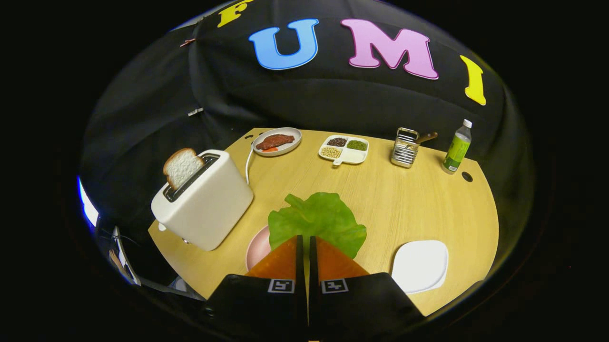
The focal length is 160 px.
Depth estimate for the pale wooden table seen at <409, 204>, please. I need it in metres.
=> 0.313 metres
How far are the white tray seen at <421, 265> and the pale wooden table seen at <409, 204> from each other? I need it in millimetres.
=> 173 millimetres
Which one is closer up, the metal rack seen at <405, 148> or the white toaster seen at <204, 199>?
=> The white toaster
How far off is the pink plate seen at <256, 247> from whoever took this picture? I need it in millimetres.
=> 256 millimetres
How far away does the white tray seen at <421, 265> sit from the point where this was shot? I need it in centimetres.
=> 19.1 centimetres
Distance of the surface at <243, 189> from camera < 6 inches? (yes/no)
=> No
